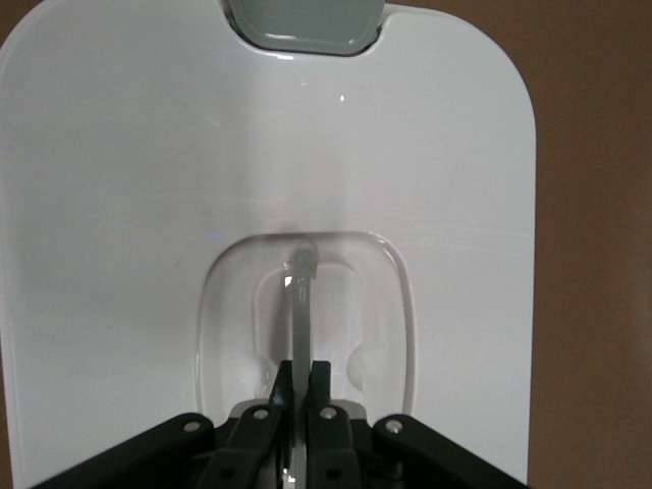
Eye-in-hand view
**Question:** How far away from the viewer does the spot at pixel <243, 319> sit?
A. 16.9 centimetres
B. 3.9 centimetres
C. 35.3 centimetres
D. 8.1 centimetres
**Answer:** A. 16.9 centimetres

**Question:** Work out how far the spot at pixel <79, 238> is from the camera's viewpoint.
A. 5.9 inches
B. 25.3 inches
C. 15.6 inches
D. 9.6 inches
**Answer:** A. 5.9 inches

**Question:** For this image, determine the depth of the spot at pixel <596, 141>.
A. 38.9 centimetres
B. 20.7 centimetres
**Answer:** A. 38.9 centimetres

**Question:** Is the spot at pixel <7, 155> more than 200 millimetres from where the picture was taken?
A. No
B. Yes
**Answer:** A. No

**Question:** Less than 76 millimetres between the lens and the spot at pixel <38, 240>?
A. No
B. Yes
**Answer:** A. No

